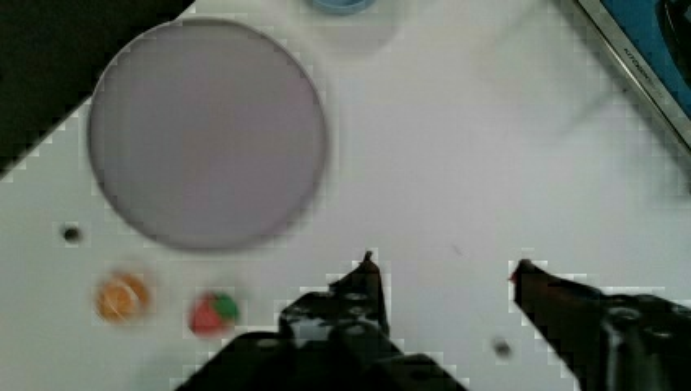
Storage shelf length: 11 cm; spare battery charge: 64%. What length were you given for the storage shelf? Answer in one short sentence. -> The storage shelf's length was given as 11 cm.
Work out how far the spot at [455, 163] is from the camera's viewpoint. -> Approx. 0.545 m
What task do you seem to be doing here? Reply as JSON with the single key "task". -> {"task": "picking up small toy-like food items, possibly to put them on the round plate"}
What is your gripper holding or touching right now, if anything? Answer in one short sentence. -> My gripper doesn't appear to be holding or touching anything.
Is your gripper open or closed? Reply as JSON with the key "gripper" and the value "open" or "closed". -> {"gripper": "open"}
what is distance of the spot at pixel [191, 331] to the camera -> Approx. 0.540 m
